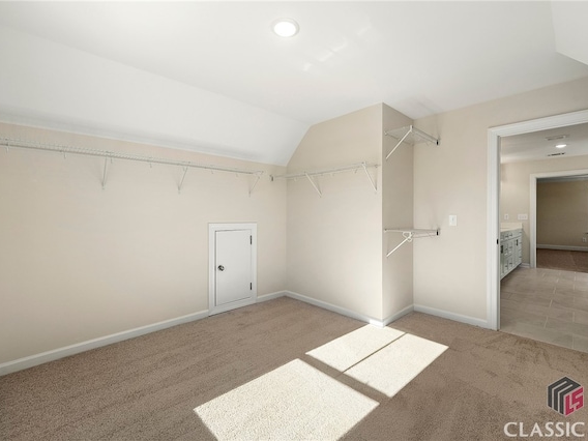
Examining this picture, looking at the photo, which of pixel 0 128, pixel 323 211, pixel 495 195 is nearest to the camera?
pixel 0 128

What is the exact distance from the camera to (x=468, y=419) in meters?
1.72

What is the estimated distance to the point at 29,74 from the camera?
2.22m

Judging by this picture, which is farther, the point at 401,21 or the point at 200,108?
the point at 200,108

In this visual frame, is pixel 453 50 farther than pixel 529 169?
No

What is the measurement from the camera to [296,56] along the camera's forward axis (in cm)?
226

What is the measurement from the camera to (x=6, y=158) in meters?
2.34

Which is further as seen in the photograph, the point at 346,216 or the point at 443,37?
the point at 346,216

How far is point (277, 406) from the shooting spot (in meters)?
1.90

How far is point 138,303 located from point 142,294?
95mm

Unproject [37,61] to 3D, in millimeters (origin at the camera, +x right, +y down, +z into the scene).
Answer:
(-1865, -1159, 2175)

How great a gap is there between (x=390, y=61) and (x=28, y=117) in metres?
2.97

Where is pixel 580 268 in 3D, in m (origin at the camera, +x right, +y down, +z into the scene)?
(6.03, 1.01, 5.98)

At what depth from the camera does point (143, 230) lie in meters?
3.03

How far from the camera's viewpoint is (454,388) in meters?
2.02

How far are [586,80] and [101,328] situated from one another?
194 inches

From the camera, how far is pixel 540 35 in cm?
196

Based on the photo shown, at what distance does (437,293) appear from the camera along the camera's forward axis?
3433 millimetres

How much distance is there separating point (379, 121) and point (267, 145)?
58.7 inches

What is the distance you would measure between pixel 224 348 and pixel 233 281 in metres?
1.16

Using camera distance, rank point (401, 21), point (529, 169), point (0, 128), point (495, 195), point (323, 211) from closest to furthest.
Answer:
1. point (401, 21)
2. point (0, 128)
3. point (495, 195)
4. point (323, 211)
5. point (529, 169)

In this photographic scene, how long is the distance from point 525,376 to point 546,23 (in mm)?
2464

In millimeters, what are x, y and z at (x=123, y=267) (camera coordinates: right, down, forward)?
(-1668, 463, 2906)
